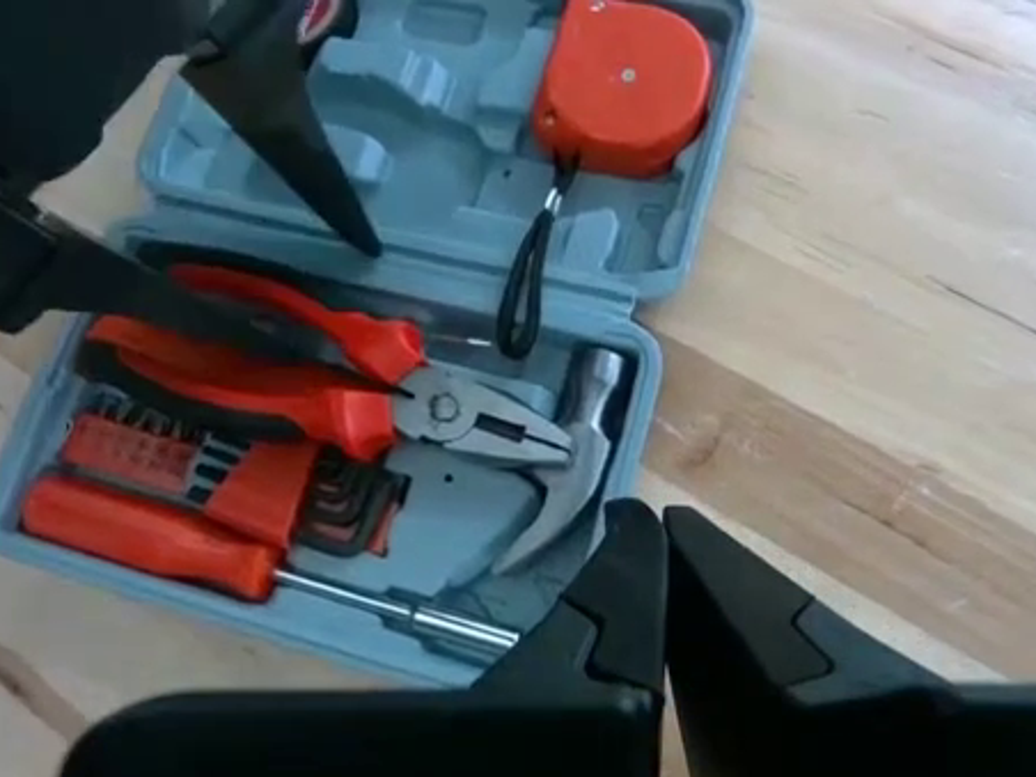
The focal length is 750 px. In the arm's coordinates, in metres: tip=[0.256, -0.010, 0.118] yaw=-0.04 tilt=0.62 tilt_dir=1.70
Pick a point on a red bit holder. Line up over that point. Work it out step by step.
Red bit holder: at (136, 450)
Where the gripper would land: (680, 576)
Offset right in the image ≈ -0.175 m
Offset up in the image ≈ 0.039 m
Image right, in the arm's axes = (cos(yaw), sin(yaw)) = (cos(-0.04), sin(-0.04)) = (0.999, -0.040)
Image up, in the arm's axes = (-sin(yaw), cos(yaw)) = (0.040, 0.999)
Move = offset right × image right + offset up × image up = -0.175 × (0.999, -0.040) + 0.039 × (0.040, 0.999) = (-0.173, 0.046) m
New position = tip + move = (0.256, -0.010) + (-0.173, 0.046) = (0.083, 0.036) m
Length of the move = √((-0.173)² + 0.046²) = 0.179 m
Already lined up (within 0.02 m)? 0.179 ≥ 0.02, so no
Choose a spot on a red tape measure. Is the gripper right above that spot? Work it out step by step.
Red tape measure: at (622, 90)
Where the gripper would land: (680, 576)
Offset right in the image ≈ -0.014 m
Offset up in the image ≈ 0.158 m
Image right, in the arm's axes = (cos(yaw), sin(yaw)) = (cos(-0.04), sin(-0.04)) = (0.999, -0.040)
Image up, in the arm's axes = (-sin(yaw), cos(yaw)) = (0.040, 0.999)
Move = offset right × image right + offset up × image up = -0.014 × (0.999, -0.040) + 0.158 × (0.040, 0.999) = (-0.008, 0.158) m
New position = tip + move = (0.256, -0.010) + (-0.008, 0.158) = (0.248, 0.148) m
Length of the move = √((-0.008)² + 0.158²) = 0.158 m
Lined up (within 0.02 m)? 0.158 ≥ 0.02, so no
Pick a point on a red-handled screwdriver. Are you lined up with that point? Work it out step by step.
Red-handled screwdriver: at (189, 539)
Where the gripper would land: (680, 576)
Offset right in the image ≈ -0.150 m
Offset up in the image ≈ 0.010 m
Image right, in the arm's axes = (cos(yaw), sin(yaw)) = (cos(-0.04), sin(-0.04)) = (0.999, -0.040)
Image up, in the arm's axes = (-sin(yaw), cos(yaw)) = (0.040, 0.999)
Move = offset right × image right + offset up × image up = -0.150 × (0.999, -0.040) + 0.010 × (0.040, 0.999) = (-0.149, 0.016) m
New position = tip + move = (0.256, -0.010) + (-0.149, 0.016) = (0.107, 0.006) m
Length of the move = √((-0.149)² + 0.016²) = 0.150 m
Lined up (within 0.02 m)? 0.150 ≥ 0.02, so no
